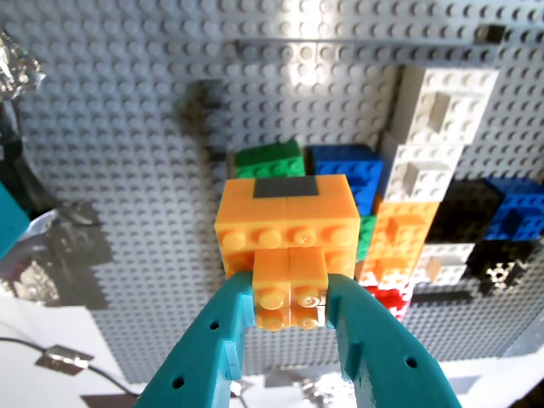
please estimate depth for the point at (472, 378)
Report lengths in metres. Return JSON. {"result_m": 0.348}
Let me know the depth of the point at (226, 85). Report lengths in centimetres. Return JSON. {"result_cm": 13.8}
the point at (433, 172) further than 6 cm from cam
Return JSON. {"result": true}
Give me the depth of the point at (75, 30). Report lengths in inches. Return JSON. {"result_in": 4.9}
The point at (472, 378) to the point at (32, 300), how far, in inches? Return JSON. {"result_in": 16.6}
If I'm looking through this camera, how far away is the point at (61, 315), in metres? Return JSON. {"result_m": 0.236}
